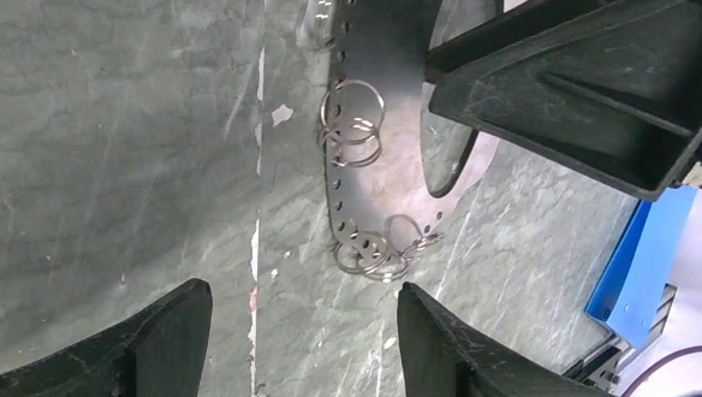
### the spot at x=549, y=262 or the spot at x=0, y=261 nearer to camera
spot at x=0, y=261

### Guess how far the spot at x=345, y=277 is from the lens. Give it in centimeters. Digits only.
22.8

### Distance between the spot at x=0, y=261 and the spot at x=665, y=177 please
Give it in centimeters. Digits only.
20.0

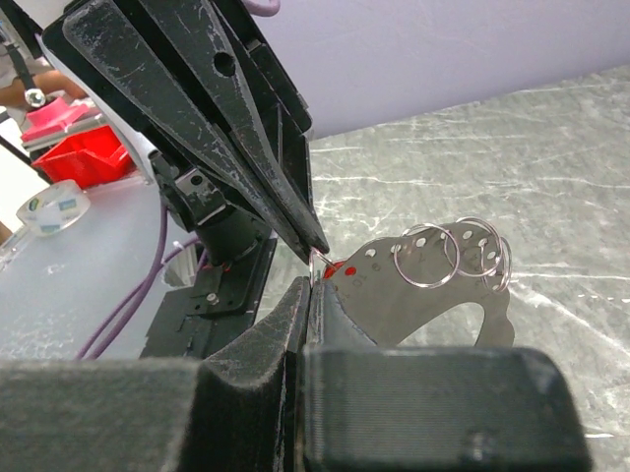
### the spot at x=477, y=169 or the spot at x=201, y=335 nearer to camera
spot at x=201, y=335

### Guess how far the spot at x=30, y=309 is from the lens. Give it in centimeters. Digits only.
59.4

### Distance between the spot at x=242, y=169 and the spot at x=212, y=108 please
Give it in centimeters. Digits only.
2.7

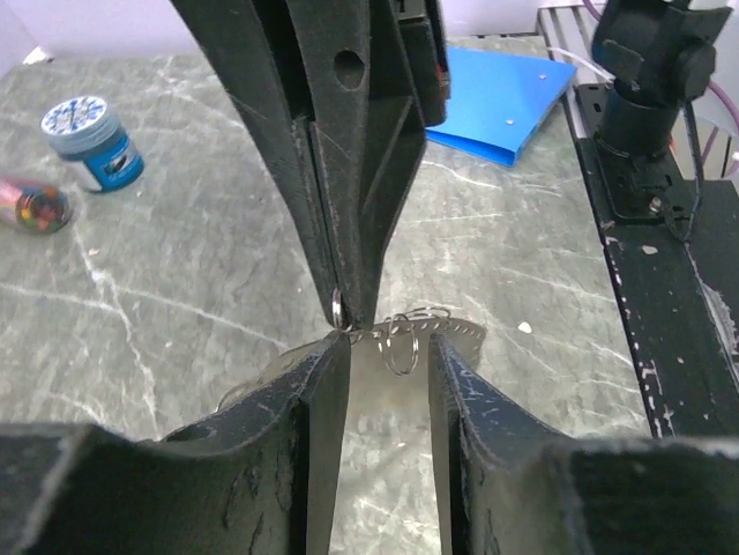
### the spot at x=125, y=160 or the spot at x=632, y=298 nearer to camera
spot at x=632, y=298

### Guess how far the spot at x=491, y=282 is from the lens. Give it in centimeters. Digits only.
39.4

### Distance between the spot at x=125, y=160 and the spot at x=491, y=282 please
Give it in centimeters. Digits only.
37.6

